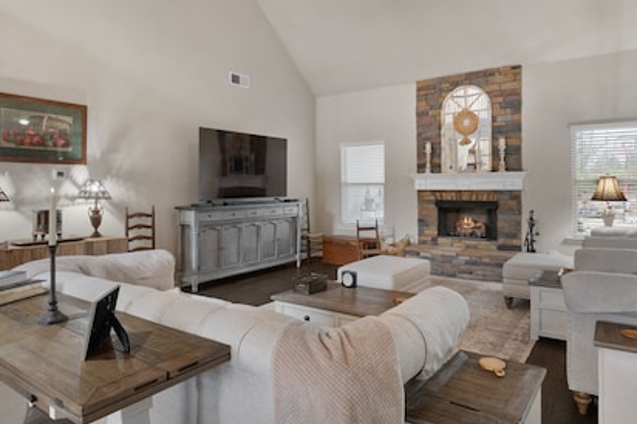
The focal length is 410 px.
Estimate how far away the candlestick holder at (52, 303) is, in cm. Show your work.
Opposite edges: (58, 244), (49, 325)
Real span ≈ 31.6 cm
Apparent span = √((58 - 49)² + (325 - 244)²) = 81 px
Depth = focal length × real span / apparent span = 410 × 31.6 / 81 = 160.0 cm
